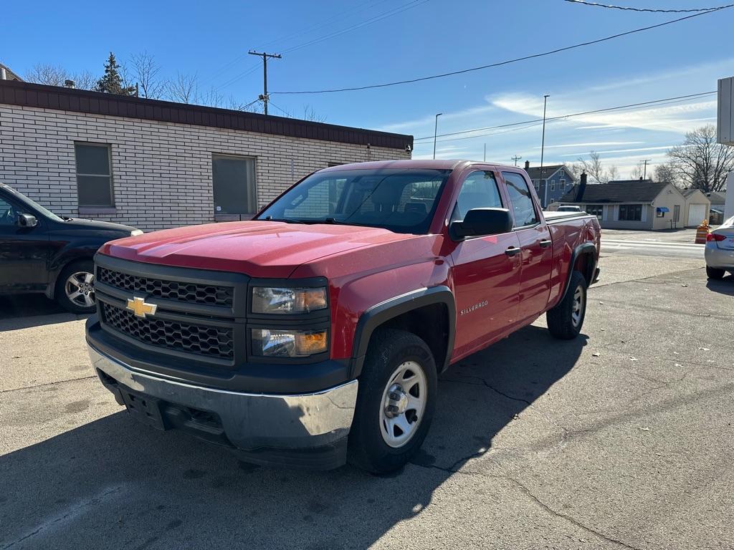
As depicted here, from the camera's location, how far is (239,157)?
38.7ft

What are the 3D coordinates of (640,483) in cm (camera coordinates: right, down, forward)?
(160, 122, 309)

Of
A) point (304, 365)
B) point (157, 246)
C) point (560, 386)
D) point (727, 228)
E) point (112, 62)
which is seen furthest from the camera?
point (112, 62)

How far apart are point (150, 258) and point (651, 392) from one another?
4.19 m

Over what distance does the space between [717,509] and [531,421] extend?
1.31 meters

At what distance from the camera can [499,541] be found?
2545 mm

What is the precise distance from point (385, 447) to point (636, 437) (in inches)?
75.8

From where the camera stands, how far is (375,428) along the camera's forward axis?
2.85m

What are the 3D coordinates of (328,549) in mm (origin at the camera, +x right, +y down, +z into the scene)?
(-179, 1284, 2473)

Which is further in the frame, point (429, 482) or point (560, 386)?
point (560, 386)

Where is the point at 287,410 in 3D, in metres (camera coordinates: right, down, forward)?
(-0.37, 0.63, 2.46)

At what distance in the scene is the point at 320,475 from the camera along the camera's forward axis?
3.13 meters

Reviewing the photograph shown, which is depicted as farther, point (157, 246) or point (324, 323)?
point (157, 246)

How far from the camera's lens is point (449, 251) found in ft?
11.5

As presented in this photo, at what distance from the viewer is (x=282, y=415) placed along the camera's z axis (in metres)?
2.46

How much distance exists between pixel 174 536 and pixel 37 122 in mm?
9004

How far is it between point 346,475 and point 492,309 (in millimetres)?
1684

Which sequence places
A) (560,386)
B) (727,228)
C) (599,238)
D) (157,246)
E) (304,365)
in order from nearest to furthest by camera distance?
(304,365) < (157,246) < (560,386) < (599,238) < (727,228)

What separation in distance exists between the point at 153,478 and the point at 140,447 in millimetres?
430

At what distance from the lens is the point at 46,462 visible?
10.6 feet

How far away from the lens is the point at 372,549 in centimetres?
248

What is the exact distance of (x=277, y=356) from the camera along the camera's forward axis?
252cm

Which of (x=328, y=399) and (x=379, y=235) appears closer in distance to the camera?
(x=328, y=399)
